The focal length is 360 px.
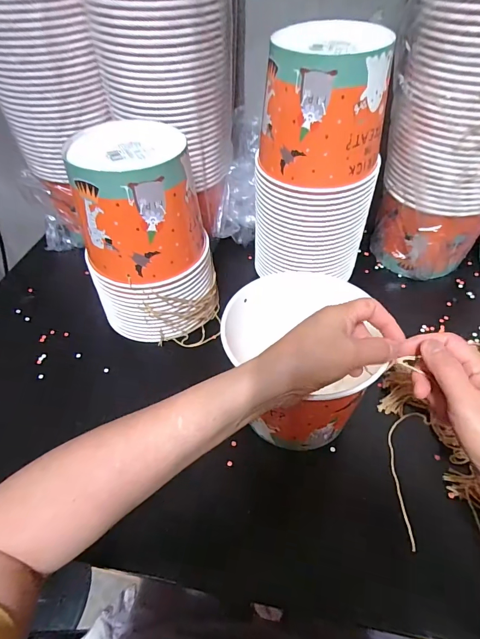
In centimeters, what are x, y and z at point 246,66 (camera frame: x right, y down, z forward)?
(1.0, -38.8, 54.7)

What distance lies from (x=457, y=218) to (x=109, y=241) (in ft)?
1.463

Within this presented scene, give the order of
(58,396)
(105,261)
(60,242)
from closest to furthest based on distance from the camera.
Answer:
1. (105,261)
2. (58,396)
3. (60,242)

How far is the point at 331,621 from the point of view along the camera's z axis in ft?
1.390

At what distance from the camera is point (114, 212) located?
0.370 meters

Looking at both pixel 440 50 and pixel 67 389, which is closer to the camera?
pixel 440 50

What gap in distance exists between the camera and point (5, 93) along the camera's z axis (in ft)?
1.551

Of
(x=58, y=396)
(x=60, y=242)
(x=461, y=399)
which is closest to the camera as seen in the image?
(x=461, y=399)

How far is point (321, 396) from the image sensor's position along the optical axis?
295 mm

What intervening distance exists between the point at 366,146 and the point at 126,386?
1.403 ft

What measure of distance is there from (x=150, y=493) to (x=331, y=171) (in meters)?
0.383

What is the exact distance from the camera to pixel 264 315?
0.409 m

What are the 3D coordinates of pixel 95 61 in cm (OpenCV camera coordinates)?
(-18.7, -33.6, 46.4)

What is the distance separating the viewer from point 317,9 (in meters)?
0.494

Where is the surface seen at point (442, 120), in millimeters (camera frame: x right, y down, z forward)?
(233, -230, 412)

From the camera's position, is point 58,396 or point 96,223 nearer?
point 96,223

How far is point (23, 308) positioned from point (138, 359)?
0.219 metres

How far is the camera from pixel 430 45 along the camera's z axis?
391 mm

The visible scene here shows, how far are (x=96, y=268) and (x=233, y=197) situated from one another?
0.843 feet

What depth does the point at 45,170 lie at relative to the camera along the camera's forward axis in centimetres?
54.7

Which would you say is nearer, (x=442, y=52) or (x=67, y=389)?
(x=442, y=52)

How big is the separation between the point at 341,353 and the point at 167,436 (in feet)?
0.451

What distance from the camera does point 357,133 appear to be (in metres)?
0.398
